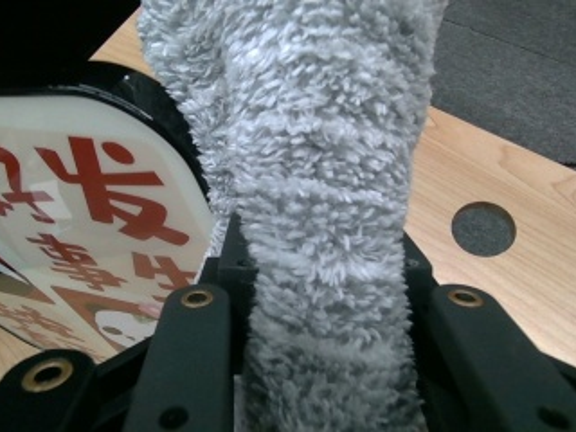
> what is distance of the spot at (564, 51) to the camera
Around 42.4 in
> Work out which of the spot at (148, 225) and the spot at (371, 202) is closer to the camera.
The spot at (371, 202)
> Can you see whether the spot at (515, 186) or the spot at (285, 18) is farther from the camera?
The spot at (515, 186)
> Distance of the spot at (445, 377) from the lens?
Around 2.7 in
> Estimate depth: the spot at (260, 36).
Around 2.9 in
